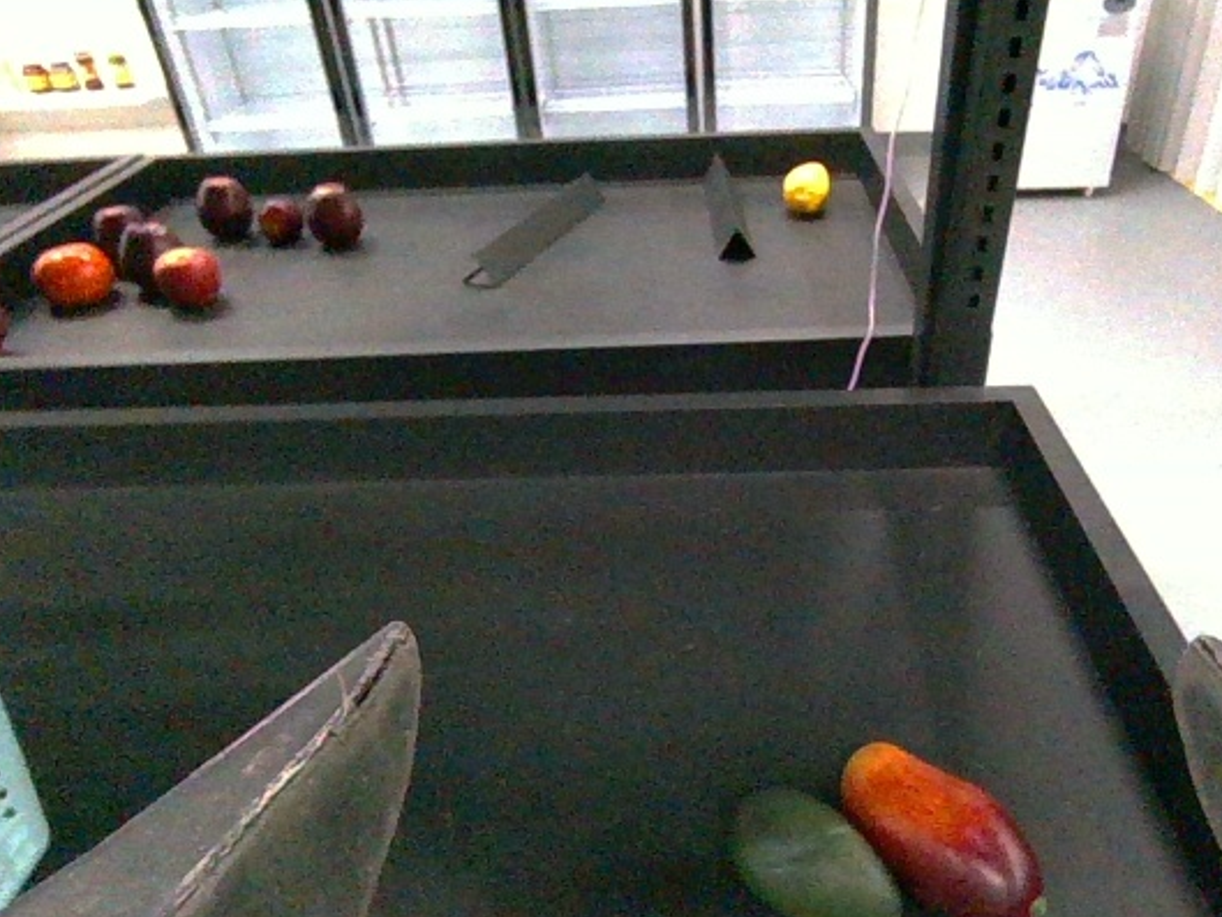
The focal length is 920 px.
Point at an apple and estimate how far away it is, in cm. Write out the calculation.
Position in the image: (190, 273)
Opposite edges: (187, 248), (187, 306)
Size in pixels = 306 - 248 = 58 px
Physical size ≈ 7.3 cm
Depth = focal length · physical size / size in pixels = 920 · 7.3 / 58 = 115.8 cm
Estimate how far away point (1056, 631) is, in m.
0.667
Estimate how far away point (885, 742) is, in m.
0.579
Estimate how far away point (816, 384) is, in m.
0.902
